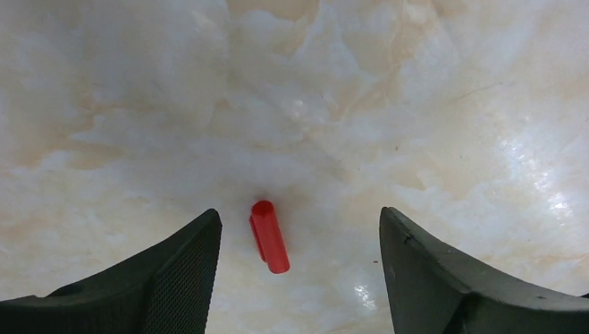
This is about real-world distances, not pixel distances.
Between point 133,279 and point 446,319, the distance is 68mm.
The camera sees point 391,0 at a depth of 129mm.
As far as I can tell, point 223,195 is 184mm from the camera.
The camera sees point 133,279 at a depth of 81mm.
